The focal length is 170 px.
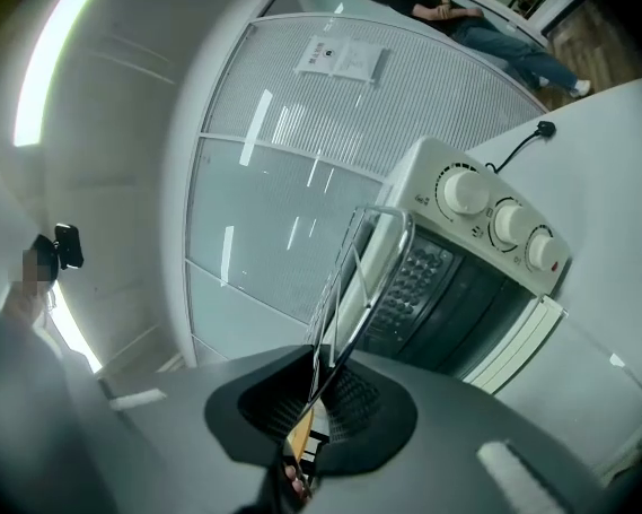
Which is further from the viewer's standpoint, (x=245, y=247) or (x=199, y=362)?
(x=199, y=362)

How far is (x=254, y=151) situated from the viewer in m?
0.931

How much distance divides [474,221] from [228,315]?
1719 millimetres

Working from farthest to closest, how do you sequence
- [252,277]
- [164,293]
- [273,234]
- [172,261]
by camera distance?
[164,293] → [172,261] → [252,277] → [273,234]

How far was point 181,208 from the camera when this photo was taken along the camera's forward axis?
1.212 metres

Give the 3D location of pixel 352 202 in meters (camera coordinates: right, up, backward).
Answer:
(0.169, 0.290, -0.884)

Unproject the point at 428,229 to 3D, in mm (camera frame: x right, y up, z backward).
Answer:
(99, 25, -143)

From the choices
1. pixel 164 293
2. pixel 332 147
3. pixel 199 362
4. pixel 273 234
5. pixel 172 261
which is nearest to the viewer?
pixel 332 147

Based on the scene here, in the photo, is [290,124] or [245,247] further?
[245,247]

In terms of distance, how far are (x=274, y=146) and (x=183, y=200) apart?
957mm

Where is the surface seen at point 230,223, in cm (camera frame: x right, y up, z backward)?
(-64.0, 24.4, -111.9)

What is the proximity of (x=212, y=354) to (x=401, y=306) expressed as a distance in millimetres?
2301

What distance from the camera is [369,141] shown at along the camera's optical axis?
30.33 inches

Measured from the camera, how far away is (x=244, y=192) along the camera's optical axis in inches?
40.32

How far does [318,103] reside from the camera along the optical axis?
2.500ft

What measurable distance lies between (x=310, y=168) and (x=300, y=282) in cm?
70.0

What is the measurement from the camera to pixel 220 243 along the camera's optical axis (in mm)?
1194

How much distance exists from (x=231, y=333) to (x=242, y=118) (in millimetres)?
1808

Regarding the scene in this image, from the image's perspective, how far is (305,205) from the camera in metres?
0.951

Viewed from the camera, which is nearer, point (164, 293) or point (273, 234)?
point (273, 234)

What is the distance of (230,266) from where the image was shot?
122.8 cm

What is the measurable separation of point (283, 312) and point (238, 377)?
4.087ft

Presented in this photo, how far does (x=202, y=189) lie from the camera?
1.108 metres
